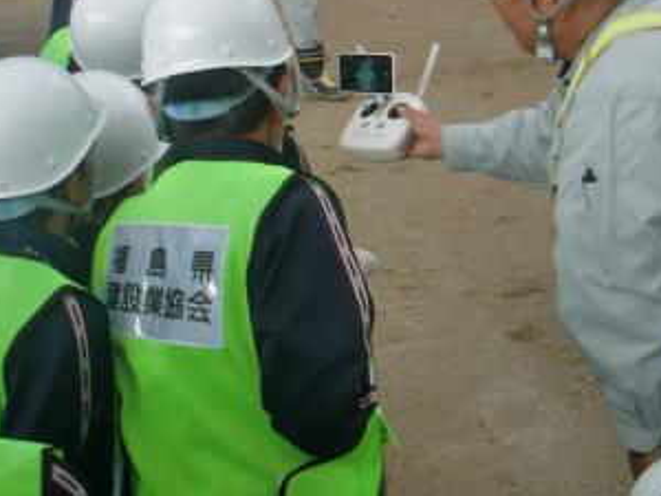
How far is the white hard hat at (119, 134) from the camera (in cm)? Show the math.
Edge pixels: (83, 71), (104, 198)
True size ~ 33.7 cm
Size in the image = sqrt((104 - 83)**2 + (198 - 71)**2) = 129 px
Focal length ~ 1290 px
Depth = focal length * true size / size in the image = 1290 * 33.7 / 129 = 337.0 cm
